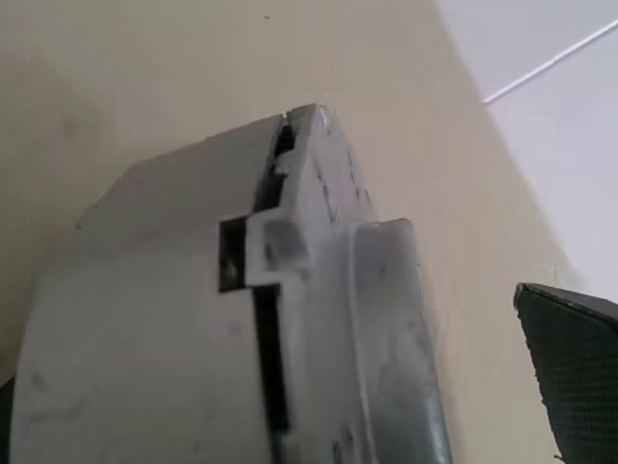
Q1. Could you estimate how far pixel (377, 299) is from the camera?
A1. Looks like 0.075 m.

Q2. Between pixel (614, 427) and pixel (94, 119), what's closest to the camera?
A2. It's pixel (614, 427).

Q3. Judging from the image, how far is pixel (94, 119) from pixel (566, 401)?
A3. Roughly 0.114 m in a straight line.

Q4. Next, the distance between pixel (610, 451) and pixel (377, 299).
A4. I get 0.037 m.

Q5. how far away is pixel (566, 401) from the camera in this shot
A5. Close to 0.085 m.

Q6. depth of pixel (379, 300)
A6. About 0.075 m.

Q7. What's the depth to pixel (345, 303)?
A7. Around 0.073 m.

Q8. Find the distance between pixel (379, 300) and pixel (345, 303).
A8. I'd say 0.005 m.

